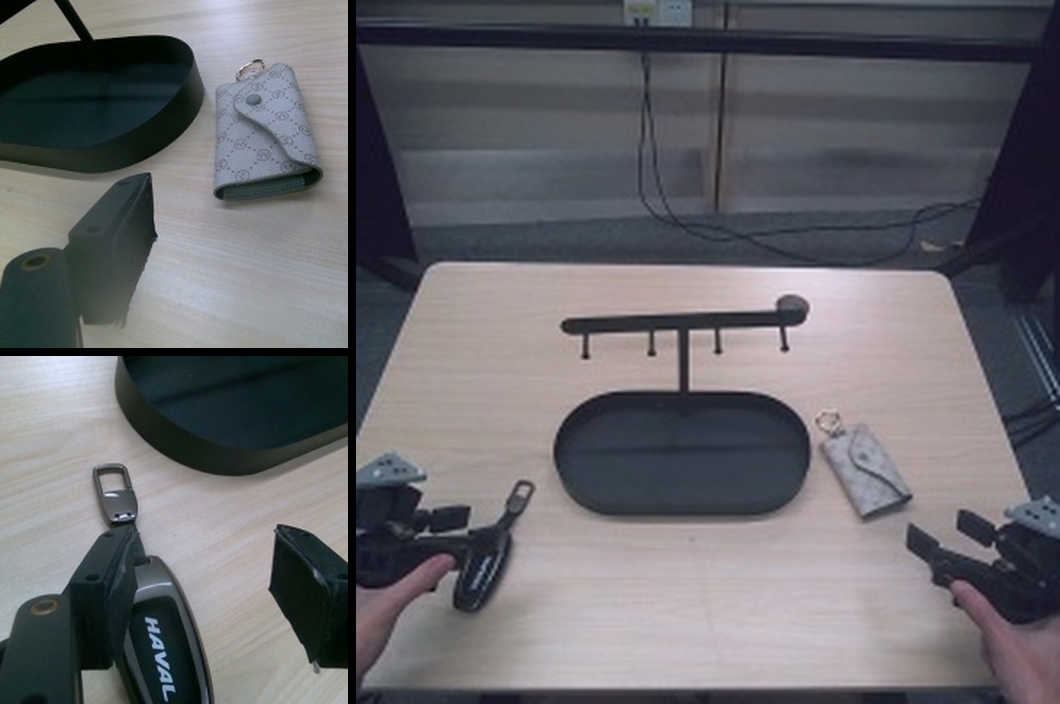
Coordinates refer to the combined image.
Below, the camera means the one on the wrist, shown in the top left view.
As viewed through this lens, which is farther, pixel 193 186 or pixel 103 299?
pixel 193 186

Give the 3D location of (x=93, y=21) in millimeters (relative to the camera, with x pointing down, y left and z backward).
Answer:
(-232, 119, -501)

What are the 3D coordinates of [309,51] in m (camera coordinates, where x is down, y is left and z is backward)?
(-0.111, -0.122, -0.268)

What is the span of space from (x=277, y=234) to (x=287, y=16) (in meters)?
0.257

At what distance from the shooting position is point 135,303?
178mm

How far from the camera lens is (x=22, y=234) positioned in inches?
9.71

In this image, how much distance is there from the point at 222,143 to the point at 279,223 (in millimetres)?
64

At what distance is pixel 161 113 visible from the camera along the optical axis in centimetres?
23.5

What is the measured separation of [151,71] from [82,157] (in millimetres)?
132

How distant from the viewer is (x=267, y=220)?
179mm

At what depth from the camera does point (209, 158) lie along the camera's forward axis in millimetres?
228

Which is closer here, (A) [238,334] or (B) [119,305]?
(B) [119,305]

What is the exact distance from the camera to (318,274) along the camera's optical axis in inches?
5.86

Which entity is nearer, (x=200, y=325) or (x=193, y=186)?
(x=200, y=325)

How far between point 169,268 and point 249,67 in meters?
0.196

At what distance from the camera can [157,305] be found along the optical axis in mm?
172

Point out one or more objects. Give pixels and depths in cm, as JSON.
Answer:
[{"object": "grey patterned key pouch", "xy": [267, 134], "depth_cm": 19.3}]

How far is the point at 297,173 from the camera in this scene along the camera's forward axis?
172 millimetres
